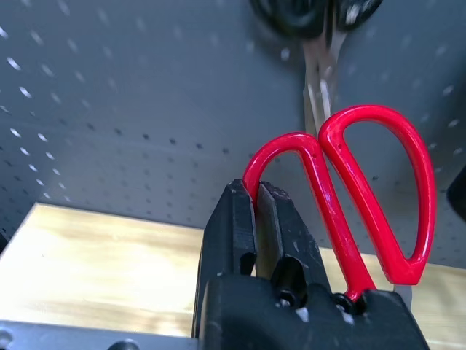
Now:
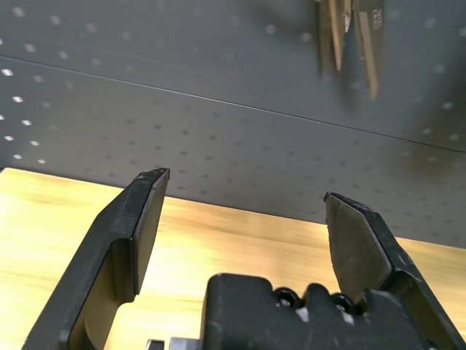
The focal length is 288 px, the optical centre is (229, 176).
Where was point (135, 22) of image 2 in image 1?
[156, 110]
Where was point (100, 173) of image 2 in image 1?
[118, 209]
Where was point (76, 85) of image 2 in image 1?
[103, 149]
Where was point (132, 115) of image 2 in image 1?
[149, 170]
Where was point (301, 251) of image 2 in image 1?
hidden
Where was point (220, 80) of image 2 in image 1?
[225, 148]
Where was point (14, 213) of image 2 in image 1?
[46, 247]
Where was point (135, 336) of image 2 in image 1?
out of view
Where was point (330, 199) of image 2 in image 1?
on the gripper
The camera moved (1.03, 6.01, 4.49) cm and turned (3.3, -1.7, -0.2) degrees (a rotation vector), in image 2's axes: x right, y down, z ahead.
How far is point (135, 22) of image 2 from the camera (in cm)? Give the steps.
Same point in image 1: (156, 110)
Lens distortion: small
With the camera's turn undone = (156, 110) rotated by (-3.3, 1.7, 0.2) degrees = (166, 127)
Disparity in y = 127 - 22 = 105 px
Pixels from centre = 127 - 176 = -49 px
Depth = (focal length * move down - pixels from centre * move ahead) / disparity = (288 * 6.01 - (-49) * 4.49) / 105 = (1730.88 - (-220.01)) / 105 = 1950.89 / 105 = 18.6 cm
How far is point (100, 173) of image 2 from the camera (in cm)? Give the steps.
Same point in image 1: (118, 209)
Lens distortion: small
With the camera's turn undone = (118, 209) rotated by (-3.3, 1.7, 0.2) degrees = (127, 225)
Disparity in y = 225 - 173 = 52 px
Pixels from centre = 225 - 176 = 49 px
Depth = (focal length * move down - pixels from centre * move ahead) / disparity = (288 * 6.01 - 49 * 4.49) / 52 = (1730.88 - 220.01) / 52 = 1510.87 / 52 = 29.1 cm
